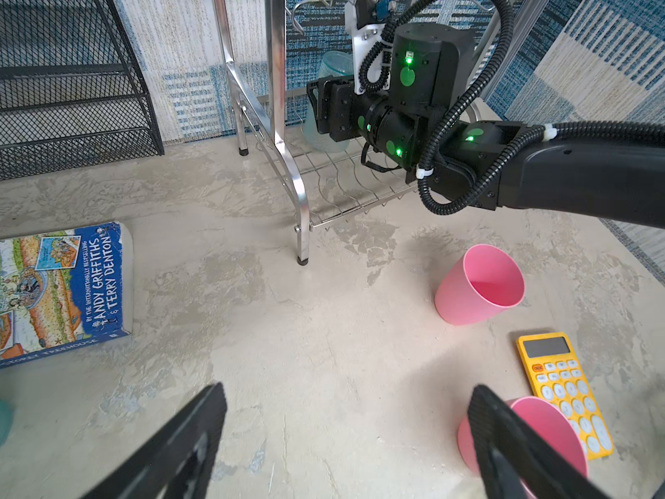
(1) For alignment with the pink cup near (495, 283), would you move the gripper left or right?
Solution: right
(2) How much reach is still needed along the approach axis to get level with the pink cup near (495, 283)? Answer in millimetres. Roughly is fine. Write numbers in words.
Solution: two hundred fifty-one millimetres
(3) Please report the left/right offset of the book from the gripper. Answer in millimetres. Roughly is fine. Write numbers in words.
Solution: left: three hundred twenty-eight millimetres
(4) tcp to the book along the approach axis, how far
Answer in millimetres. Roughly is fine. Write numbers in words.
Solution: one hundred ninety-eight millimetres
